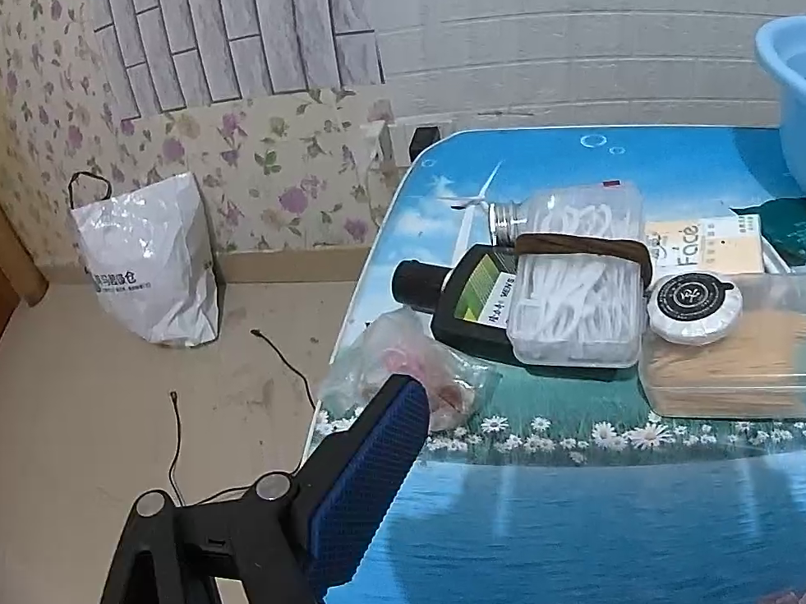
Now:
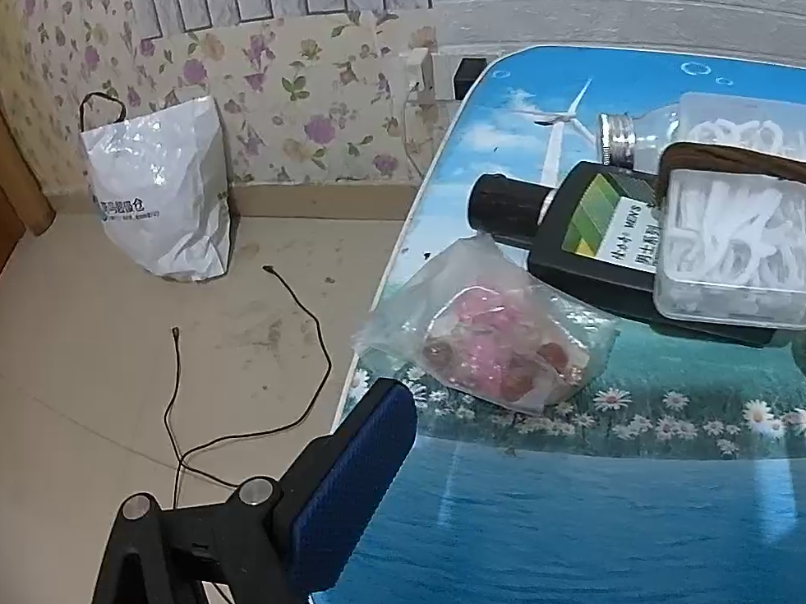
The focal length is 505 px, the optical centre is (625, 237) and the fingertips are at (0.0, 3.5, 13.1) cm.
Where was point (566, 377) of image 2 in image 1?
[459, 409]
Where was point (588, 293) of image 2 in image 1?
[473, 348]
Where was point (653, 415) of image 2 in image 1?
[523, 435]
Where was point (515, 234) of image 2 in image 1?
[426, 305]
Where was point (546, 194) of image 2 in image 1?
[446, 273]
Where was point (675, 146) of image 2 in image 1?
[522, 237]
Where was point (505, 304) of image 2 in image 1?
[416, 359]
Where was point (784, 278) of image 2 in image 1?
[599, 332]
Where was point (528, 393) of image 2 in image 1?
[434, 421]
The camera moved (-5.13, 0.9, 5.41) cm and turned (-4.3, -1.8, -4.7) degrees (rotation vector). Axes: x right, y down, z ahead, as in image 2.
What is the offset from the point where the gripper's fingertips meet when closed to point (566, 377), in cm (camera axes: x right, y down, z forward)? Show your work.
Match in image 1: (459, 409)
Lens distortion: too large to triangulate
Estimated depth ≈ 15.1 cm
Right of the camera = (x - centre x) × depth / focal length = (566 - 625) × 15.1 / 505 = -1.8 cm
Down from the camera = (y - centre y) × depth / focal length = (377 - 237) × 15.1 / 505 = 4.2 cm
Offset = (right, down, depth) - fingertips = (-1.8, 4.2, 15.1) - (0.0, 3.5, 13.1) = (-1.8, 0.7, 2.0) cm
Is that point where the fingertips would close? no
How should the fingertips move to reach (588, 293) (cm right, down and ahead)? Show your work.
Match in image 1: (473, 348)
Lens distortion: too large to triangulate
Estimated depth ≈ 16.6 cm
Right of the camera = (x - centre x) × depth / focal length = (588 - 625) × 16.6 / 505 = -1.2 cm
Down from the camera = (y - centre y) × depth / focal length = (293 - 237) × 16.6 / 505 = 1.8 cm
Offset = (right, down, depth) - fingertips = (-1.2, 1.8, 16.6) - (0.0, 3.5, 13.1) = (-1.2, -1.7, 3.5) cm
Is that point where the fingertips would close? no
